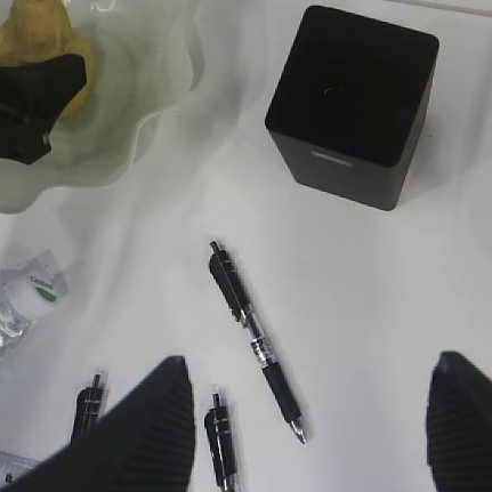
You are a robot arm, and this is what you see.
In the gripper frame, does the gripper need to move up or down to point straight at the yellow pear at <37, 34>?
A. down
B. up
B
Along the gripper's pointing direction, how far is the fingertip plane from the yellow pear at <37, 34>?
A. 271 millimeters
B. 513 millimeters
A
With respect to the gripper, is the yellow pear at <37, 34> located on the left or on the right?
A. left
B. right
A
